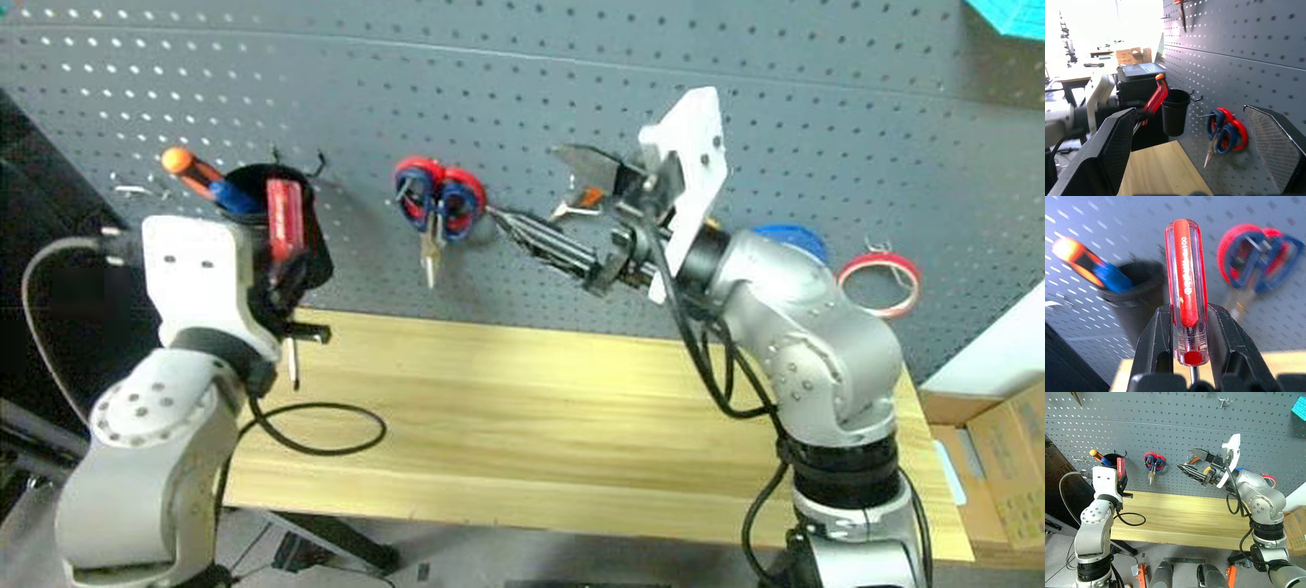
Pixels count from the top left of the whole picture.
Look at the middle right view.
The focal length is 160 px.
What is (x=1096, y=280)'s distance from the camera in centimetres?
18.5

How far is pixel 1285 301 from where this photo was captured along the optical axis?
295mm

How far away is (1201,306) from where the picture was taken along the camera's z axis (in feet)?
0.304

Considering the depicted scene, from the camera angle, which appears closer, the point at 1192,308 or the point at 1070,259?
the point at 1192,308

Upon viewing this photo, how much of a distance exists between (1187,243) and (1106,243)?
8.33 inches

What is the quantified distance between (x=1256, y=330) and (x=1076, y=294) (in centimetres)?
38.9

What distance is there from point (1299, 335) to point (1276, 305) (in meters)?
0.114

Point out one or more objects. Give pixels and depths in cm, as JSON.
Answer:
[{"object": "screwdriver", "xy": [1186, 289], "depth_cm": 9.1}]

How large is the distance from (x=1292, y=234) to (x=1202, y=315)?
0.219m

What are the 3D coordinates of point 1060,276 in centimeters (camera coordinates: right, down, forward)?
(-22.3, -3.5, 30.6)

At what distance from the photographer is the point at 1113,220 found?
237 mm

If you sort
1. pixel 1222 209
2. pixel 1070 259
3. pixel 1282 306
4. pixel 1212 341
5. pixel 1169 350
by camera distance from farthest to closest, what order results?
1. pixel 1282 306
2. pixel 1222 209
3. pixel 1070 259
4. pixel 1212 341
5. pixel 1169 350

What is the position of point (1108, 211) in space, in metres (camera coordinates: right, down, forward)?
(-0.097, -0.122, 0.230)

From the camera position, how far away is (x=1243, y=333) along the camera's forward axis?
71 mm

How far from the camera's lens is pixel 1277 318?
323 millimetres

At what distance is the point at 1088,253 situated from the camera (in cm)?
17.2

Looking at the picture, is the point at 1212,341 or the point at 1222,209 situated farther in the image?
the point at 1222,209

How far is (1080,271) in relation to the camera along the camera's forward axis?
0.178 m
